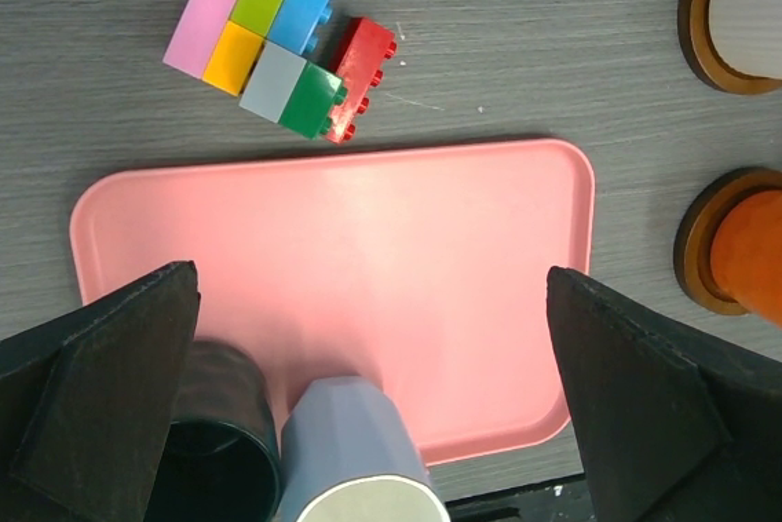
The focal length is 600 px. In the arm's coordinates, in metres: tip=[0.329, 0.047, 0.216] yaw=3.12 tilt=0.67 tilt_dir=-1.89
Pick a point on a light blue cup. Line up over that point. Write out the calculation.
Light blue cup: at (357, 486)
Going straight down, the gripper lands at: (297, 151)
Error right in the image ≈ 0.012 m
Error up in the image ≈ -0.141 m
Image right, in the arm's axes = (cos(yaw), sin(yaw)) = (cos(3.12), sin(3.12)) = (-1.000, 0.022)
Image up, in the arm's axes = (-sin(yaw), cos(yaw)) = (-0.022, -1.000)
Move = error right × image right + error up × image up = 0.012 × (-1.000, 0.022) + (-0.141) × (-0.022, -1.000) = (-0.009, 0.141) m
New position = tip + move = (0.329, 0.047) + (-0.009, 0.141) = (0.320, 0.188) m
Length of the move = √((-0.009)² + 0.141²) = 0.141 m
Lined up already (within 0.02 m)? 0.141 ≥ 0.02, so no
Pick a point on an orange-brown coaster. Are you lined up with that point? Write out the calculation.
Orange-brown coaster: at (742, 183)
Going straight down, the gripper lands at: (297, 151)
Error right in the image ≈ 0.300 m
Error up in the image ≈ -0.033 m
Image right, in the arm's axes = (cos(yaw), sin(yaw)) = (cos(3.12), sin(3.12)) = (-1.000, 0.022)
Image up, in the arm's axes = (-sin(yaw), cos(yaw)) = (-0.022, -1.000)
Move = error right × image right + error up × image up = 0.300 × (-1.000, 0.022) + (-0.033) × (-0.022, -1.000) = (-0.299, 0.040) m
New position = tip + move = (0.329, 0.047) + (-0.299, 0.040) = (0.030, 0.087) m
Length of the move = √((-0.299)² + 0.040²) = 0.302 m
Lined up (within 0.02 m)? 0.302 ≥ 0.02, so no
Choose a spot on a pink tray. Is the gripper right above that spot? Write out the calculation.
Pink tray: at (373, 256)
Going straight down, the gripper lands at: (297, 151)
Error right in the image ≈ 0.044 m
Error up in the image ≈ -0.067 m
Image right, in the arm's axes = (cos(yaw), sin(yaw)) = (cos(3.12), sin(3.12)) = (-1.000, 0.022)
Image up, in the arm's axes = (-sin(yaw), cos(yaw)) = (-0.022, -1.000)
Move = error right × image right + error up × image up = 0.044 × (-1.000, 0.022) + (-0.067) × (-0.022, -1.000) = (-0.043, 0.068) m
New position = tip + move = (0.329, 0.047) + (-0.043, 0.068) = (0.286, 0.115) m
Length of the move = √((-0.043)² + 0.068²) = 0.080 m
Lined up (within 0.02 m)? 0.080 ≥ 0.02, so no
